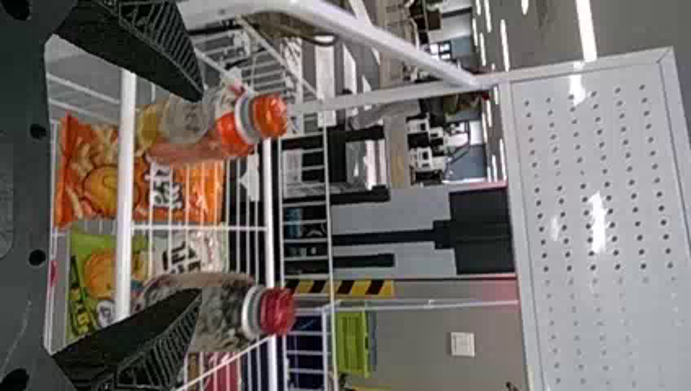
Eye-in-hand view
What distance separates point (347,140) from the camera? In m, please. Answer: 1.742 m.
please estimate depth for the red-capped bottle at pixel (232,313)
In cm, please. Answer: 27.6 cm.
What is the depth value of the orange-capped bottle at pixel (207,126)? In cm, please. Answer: 29.0 cm.
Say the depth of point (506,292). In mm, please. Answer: 1883 mm.
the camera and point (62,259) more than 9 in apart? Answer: Yes.
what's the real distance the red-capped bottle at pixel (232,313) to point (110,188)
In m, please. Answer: 0.366 m.
